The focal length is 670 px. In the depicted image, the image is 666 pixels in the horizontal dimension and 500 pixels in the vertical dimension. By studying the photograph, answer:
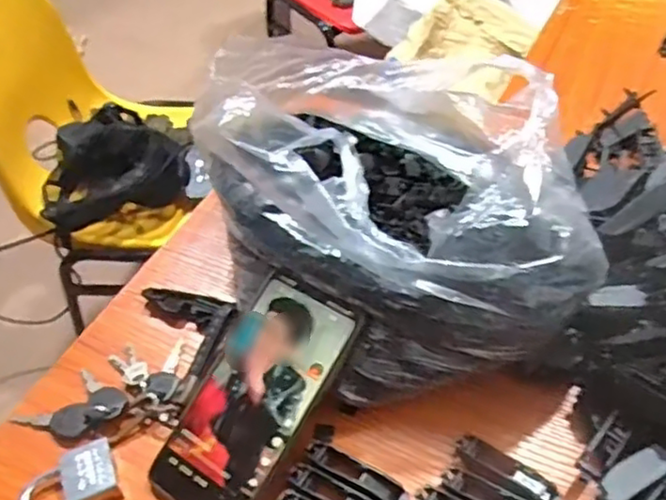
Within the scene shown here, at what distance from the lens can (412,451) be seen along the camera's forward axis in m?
0.460

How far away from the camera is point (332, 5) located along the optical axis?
4.791 feet

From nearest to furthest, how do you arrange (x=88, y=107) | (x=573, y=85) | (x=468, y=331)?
(x=468, y=331) < (x=573, y=85) < (x=88, y=107)

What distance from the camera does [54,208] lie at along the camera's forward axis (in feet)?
3.359

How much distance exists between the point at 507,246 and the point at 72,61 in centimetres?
96.1

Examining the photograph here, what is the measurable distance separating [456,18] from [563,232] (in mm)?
1121

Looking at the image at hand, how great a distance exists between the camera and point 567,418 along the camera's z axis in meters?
0.460

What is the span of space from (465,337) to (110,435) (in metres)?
0.252

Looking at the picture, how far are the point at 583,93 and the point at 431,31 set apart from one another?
28.00 inches

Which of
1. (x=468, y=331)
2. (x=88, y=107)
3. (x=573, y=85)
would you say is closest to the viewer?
(x=468, y=331)

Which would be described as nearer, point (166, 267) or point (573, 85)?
point (166, 267)

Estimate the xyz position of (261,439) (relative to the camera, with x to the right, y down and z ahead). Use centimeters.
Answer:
(-4.5, 12.1, 42.7)

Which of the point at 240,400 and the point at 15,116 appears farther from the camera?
the point at 15,116

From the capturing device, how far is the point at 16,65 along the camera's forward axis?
3.252ft

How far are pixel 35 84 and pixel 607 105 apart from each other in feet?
2.739

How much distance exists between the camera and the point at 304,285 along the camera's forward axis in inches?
18.22

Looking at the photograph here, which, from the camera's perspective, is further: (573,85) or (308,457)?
(573,85)

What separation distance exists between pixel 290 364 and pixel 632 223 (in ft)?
0.890

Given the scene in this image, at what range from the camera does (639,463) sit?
15.73 inches

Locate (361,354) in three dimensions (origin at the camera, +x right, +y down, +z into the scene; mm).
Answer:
(19, 71, 452)

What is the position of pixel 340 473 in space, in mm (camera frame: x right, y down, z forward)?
(5, 148, 443)

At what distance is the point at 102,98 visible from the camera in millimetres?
1208

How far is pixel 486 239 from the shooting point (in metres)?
0.411
